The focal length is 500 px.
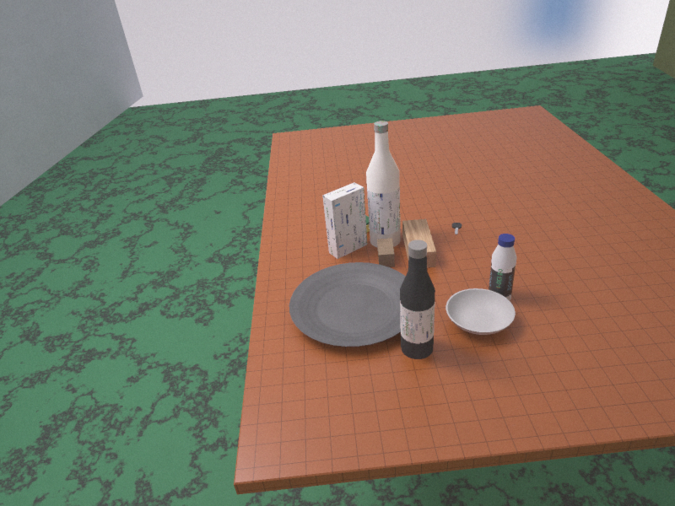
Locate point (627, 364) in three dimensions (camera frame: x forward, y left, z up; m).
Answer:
(0.868, -0.500, -0.193)

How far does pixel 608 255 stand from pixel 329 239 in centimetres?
63.3

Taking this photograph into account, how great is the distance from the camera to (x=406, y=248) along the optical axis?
3.935 feet

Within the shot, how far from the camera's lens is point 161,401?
1955mm

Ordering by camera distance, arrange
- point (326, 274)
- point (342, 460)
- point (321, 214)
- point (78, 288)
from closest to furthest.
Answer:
point (342, 460)
point (326, 274)
point (321, 214)
point (78, 288)

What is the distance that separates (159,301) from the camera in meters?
2.480

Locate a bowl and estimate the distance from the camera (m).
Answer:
[480, 311], 1.004 m

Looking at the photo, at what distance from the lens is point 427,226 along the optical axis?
1.210 meters

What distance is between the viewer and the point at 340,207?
114.1 cm

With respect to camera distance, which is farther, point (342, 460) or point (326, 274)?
point (326, 274)

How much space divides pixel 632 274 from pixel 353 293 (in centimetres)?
59.4

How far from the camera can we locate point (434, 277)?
1114 millimetres

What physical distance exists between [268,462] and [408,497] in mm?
954

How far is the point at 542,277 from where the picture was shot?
1.085 m

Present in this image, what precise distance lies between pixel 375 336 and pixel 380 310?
0.294 feet

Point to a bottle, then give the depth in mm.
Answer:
[383, 190], 1137 mm

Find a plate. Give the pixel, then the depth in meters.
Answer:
(348, 304), 1.056 meters

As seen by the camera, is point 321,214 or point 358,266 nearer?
point 358,266

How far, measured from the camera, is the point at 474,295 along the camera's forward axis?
1.023 metres

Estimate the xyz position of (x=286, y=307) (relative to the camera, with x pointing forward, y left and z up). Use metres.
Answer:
(1.072, 0.109, -0.116)
